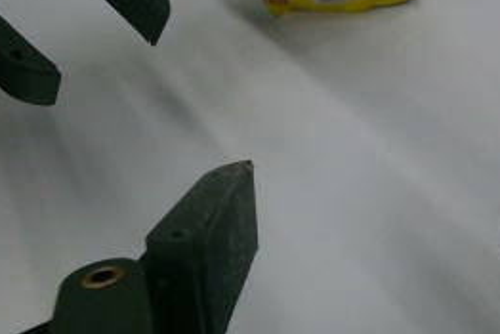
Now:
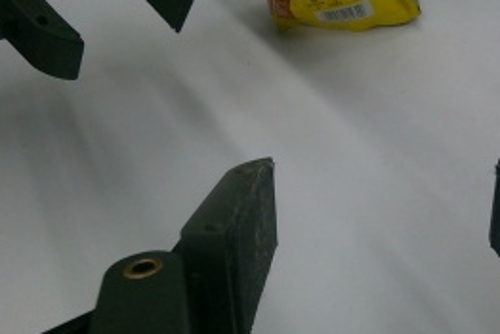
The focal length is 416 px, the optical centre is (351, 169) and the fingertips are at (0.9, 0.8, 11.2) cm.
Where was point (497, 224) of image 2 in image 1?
out of view
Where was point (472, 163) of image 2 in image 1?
[483, 147]
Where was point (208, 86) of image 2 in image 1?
[192, 84]
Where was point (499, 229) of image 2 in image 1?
out of view
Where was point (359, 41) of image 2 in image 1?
[356, 23]
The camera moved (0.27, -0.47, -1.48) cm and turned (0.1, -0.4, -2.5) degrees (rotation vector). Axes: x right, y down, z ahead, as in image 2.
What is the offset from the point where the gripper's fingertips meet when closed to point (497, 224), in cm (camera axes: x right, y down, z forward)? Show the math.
Match in image 1: out of view, so can't triangulate
Depth ~ 10.5 cm
Right of the camera = (x - centre x) * depth / focal length = (497 - 351) * 10.5 / 416 = 3.7 cm
Down from the camera = (y - centre y) * depth / focal length = (224 - 169) * 10.5 / 416 = 1.4 cm
From the fingertips = (right, down, depth) - fingertips = (3.7, 1.4, 10.5) - (0.9, 0.8, 11.2) = (2.8, 0.6, -0.7) cm
Would closing now pinch that exact spot? maybe
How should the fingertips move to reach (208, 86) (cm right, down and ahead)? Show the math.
Match in image 1: (192, 84)
Lens distortion: small
Without the rotation = (192, 84) rotated by (-0.1, 0.4, 2.5) degrees = (199, 78)
Disparity in x = 199 - 208 = -9 px, too small to triangulate
Depth ~ 26.3 cm
Right of the camera = (x - centre x) * depth / focal length = (208 - 351) * 26.3 / 416 = -9.0 cm
Down from the camera = (y - centre y) * depth / focal length = (86 - 169) * 26.3 / 416 = -5.2 cm
From the fingertips = (right, down, depth) - fingertips = (-9.0, -5.2, 26.3) - (0.9, 0.8, 11.2) = (-9.9, -6.0, 15.1) cm
Would closing now pinch that exact spot? no
